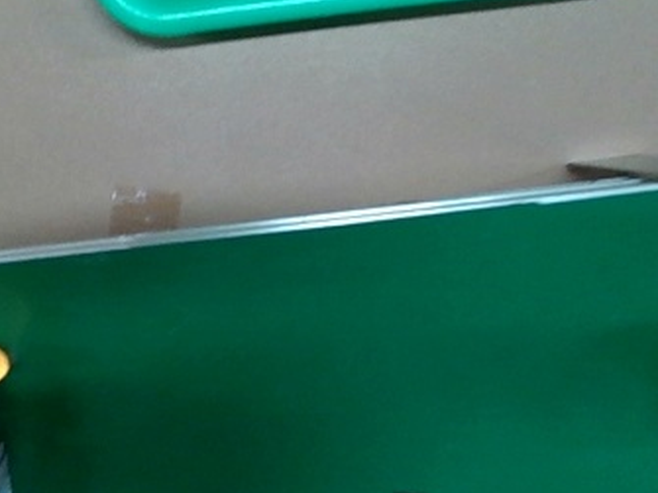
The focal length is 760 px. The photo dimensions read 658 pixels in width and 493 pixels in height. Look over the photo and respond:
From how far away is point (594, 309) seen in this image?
289mm

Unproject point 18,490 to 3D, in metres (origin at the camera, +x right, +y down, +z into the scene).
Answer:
(-0.114, 0.090, 0.268)

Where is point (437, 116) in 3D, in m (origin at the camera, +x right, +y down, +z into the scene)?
(0.045, -0.056, 0.336)

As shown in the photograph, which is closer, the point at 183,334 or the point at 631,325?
the point at 183,334

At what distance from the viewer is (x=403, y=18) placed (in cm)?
32.6

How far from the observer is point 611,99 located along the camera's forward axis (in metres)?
0.346

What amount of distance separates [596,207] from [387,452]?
0.115m

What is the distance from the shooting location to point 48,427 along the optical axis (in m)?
0.265

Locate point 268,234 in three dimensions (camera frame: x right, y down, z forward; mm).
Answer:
(-22, -4, 265)

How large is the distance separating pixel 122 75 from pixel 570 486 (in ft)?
0.787

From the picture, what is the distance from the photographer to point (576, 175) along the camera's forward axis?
0.348m

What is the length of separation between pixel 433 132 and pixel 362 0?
0.067 m

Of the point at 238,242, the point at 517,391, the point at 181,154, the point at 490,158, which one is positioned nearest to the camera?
the point at 238,242

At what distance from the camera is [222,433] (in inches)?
10.83

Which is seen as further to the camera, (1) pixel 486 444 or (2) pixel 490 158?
(2) pixel 490 158

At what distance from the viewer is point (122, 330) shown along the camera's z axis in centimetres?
26.3

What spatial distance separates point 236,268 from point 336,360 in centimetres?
5.0

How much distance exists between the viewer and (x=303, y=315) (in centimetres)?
27.2

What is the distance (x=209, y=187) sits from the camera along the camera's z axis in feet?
1.074

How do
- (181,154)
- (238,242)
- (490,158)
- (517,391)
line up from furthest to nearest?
1. (490,158)
2. (181,154)
3. (517,391)
4. (238,242)

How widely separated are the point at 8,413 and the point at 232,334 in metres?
0.086

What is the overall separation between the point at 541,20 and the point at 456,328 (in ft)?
0.470

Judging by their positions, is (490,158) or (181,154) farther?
(490,158)
